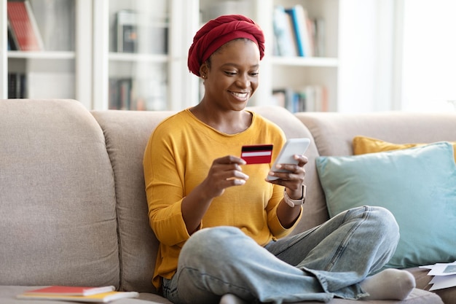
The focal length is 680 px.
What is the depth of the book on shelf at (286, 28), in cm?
374.8
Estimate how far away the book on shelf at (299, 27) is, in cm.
380.9
